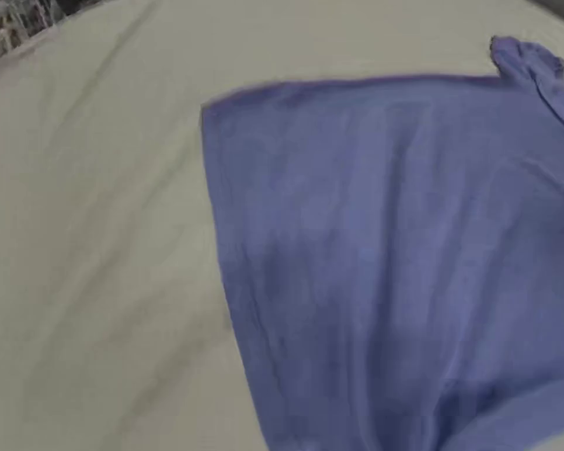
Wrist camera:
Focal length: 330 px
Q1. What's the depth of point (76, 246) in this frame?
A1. 254 millimeters

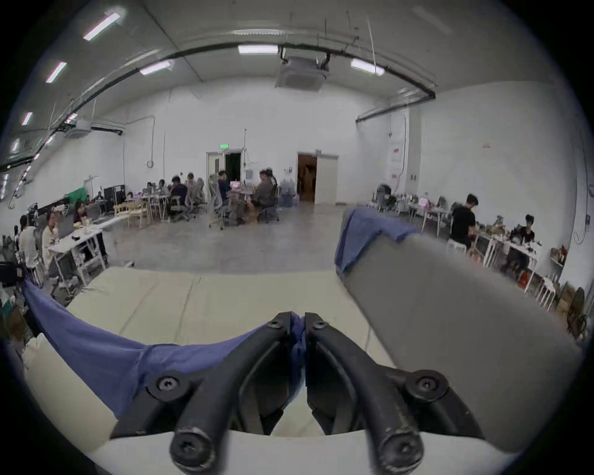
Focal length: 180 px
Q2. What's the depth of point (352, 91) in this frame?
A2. 5570 millimeters

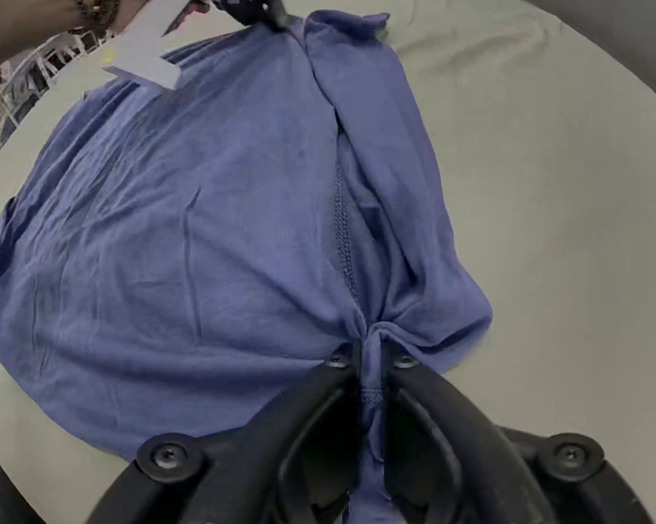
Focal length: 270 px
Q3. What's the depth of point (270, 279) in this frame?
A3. 202 millimeters

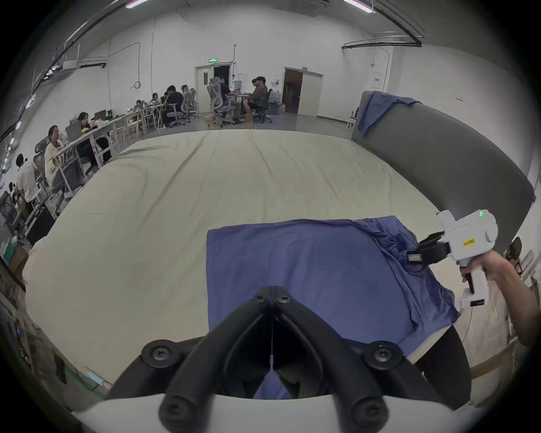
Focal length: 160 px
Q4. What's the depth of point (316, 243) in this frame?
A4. 359 millimeters

